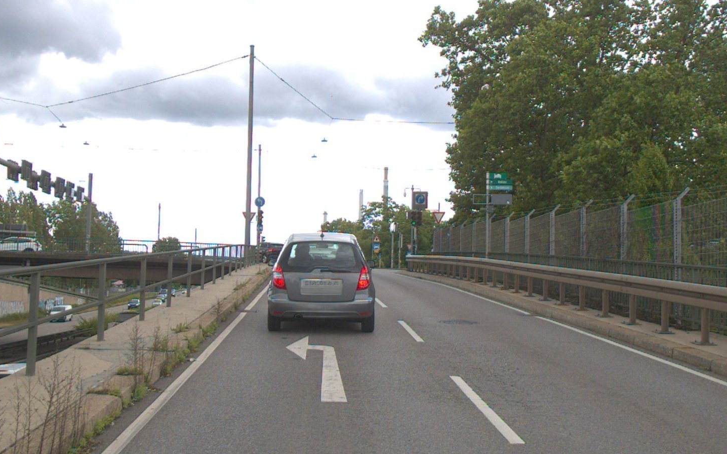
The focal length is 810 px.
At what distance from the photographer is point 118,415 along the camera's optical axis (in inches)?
263

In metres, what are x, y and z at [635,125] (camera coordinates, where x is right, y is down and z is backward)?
(8.88, -3.15, -26.73)

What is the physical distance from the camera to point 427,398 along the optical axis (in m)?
7.82

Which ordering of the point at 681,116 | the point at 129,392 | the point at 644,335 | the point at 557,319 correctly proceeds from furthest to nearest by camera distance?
the point at 681,116
the point at 557,319
the point at 644,335
the point at 129,392

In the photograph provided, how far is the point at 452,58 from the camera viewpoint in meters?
41.0

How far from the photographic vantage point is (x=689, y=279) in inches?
539

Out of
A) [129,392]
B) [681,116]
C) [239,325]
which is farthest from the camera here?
[681,116]

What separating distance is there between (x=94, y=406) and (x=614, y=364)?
6.46 meters

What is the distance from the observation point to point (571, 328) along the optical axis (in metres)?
14.6

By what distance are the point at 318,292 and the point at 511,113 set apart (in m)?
20.4

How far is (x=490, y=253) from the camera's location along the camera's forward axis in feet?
92.6

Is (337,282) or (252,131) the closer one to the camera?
(337,282)

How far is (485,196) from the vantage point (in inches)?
1380

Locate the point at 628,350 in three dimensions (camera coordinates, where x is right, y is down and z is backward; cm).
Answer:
(375, 167, -1157)

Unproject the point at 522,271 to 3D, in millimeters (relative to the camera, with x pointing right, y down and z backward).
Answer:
(4143, 1108, -21164)

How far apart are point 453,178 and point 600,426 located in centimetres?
3209

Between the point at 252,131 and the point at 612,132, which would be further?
the point at 252,131

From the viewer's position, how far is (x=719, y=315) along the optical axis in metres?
12.7

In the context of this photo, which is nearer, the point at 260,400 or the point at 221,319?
the point at 260,400

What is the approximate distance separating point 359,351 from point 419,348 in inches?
37.2

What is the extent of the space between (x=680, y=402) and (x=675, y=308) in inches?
266

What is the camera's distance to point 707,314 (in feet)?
37.9

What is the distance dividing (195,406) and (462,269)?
23.4 metres
